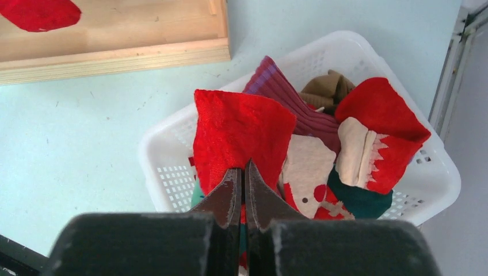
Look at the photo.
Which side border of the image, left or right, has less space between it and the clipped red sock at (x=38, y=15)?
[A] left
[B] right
[A] left
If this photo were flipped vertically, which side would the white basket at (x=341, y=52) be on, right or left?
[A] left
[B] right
[B] right
